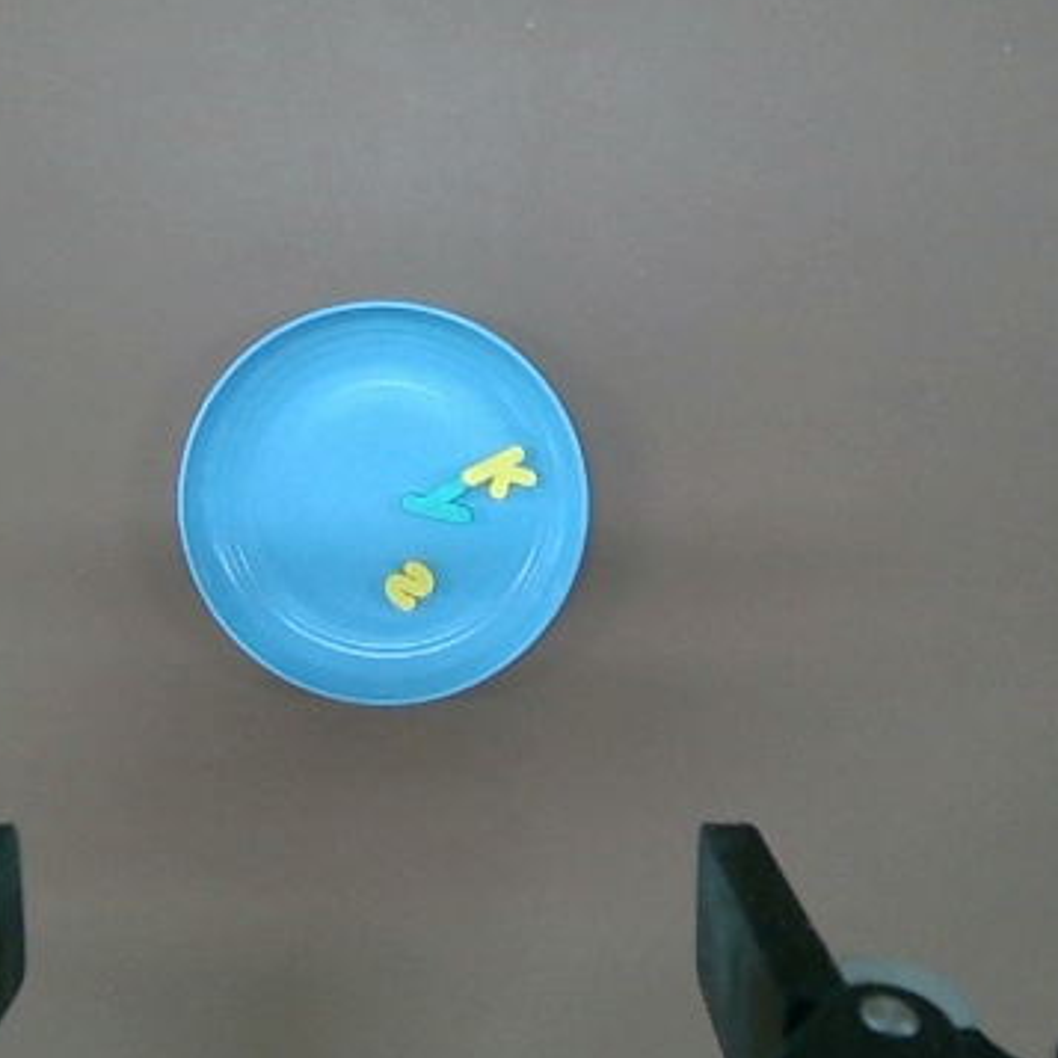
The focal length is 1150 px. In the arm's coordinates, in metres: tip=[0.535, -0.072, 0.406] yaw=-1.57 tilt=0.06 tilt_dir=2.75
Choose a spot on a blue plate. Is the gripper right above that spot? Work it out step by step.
Blue plate: pixel (357, 410)
Going straight down, the gripper lands at: (433, 425)
Gap right in the picture ≈ -0.038 m
Gap up in the picture ≈ 0.007 m
Picture right, in the arm's axes = (cos(yaw), sin(yaw)) = (cos(-1.57), sin(-1.57)) = (0.001, -1.000)
Picture up, in the arm's axes = (-sin(yaw), cos(yaw)) = (1.000, 0.001)
Move = gap right × picture right + gap up × picture up = -0.038 × (0.001, -1.000) + 0.007 × (1.000, 0.001) = (0.007, 0.038) m
Target = tip + move = (0.535, -0.072) + (0.007, 0.038) = (0.542, -0.034) m
Distance to move = √(0.007² + 0.038²) = 0.039 m
Lined up (within 0.02 m)? 0.039 ≥ 0.02, so no
